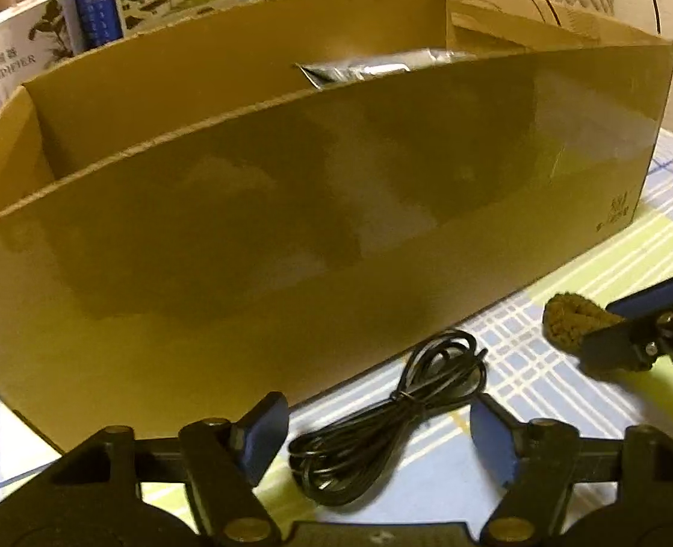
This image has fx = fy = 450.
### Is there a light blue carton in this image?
no

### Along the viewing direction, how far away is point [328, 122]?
Point [328, 122] sits 11.2 centimetres from the camera.

